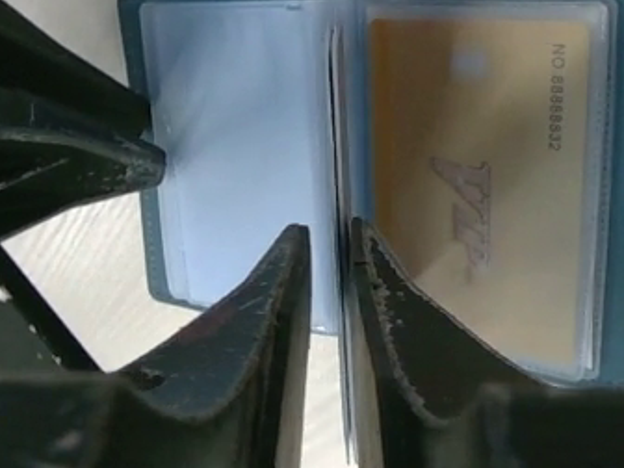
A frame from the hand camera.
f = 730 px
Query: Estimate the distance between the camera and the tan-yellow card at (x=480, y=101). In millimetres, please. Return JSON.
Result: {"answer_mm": 178}
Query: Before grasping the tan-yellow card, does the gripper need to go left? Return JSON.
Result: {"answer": false}
